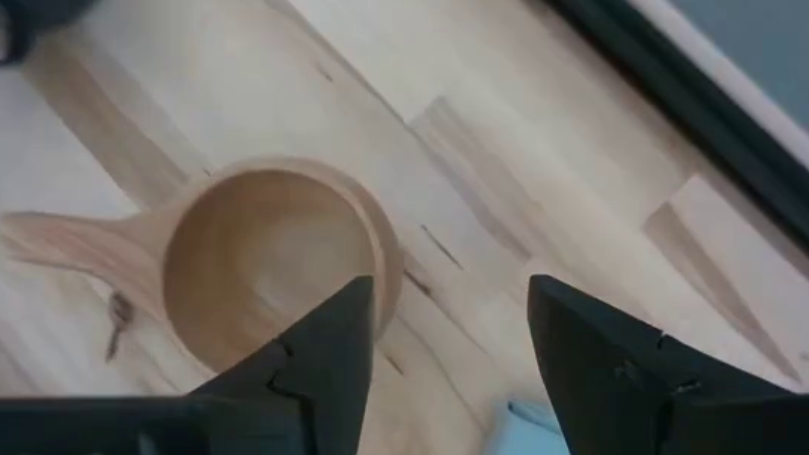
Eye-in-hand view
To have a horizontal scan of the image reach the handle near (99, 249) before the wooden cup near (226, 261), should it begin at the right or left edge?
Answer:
left
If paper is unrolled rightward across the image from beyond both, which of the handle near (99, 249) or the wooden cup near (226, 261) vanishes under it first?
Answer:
the handle
